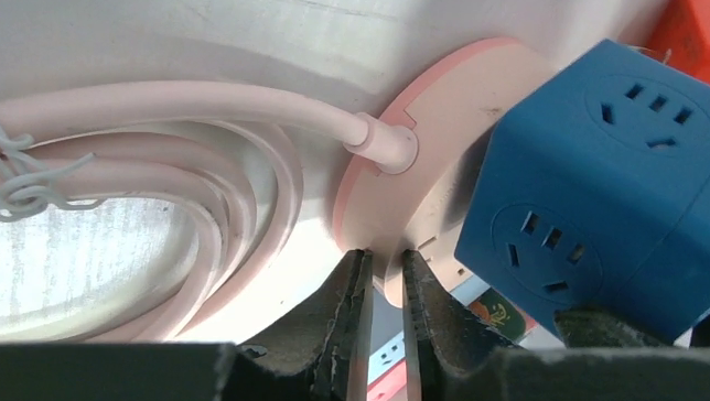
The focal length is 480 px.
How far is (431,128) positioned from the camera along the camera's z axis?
13.5 cm

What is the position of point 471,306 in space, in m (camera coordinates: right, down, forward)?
(0.065, 0.059, 0.270)

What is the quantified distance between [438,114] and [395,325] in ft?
0.408

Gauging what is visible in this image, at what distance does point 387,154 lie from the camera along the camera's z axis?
0.130 m

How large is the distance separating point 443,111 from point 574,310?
63mm

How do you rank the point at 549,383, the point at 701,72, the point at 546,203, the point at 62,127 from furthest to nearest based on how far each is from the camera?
the point at 701,72 → the point at 546,203 → the point at 62,127 → the point at 549,383

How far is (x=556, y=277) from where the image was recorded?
124mm

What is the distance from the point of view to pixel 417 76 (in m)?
0.147

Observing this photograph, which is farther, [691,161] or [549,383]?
[691,161]

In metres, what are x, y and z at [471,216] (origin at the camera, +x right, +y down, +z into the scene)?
(0.033, 0.004, 0.136)

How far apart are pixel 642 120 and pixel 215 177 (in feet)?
0.345

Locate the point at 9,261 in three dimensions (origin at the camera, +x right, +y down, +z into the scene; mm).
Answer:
(-75, 13, 115)

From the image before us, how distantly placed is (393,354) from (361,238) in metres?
0.107

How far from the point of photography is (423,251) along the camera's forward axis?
6.04 inches

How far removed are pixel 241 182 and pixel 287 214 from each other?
1.9 cm

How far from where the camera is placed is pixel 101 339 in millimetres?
144

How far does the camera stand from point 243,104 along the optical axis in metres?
0.107

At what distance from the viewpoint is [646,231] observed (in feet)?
0.335

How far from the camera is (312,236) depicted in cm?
17.8

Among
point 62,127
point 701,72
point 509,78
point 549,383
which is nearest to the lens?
point 549,383

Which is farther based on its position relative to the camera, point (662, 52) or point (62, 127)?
point (662, 52)

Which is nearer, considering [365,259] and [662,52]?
[365,259]

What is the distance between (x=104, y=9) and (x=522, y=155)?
9.0 centimetres
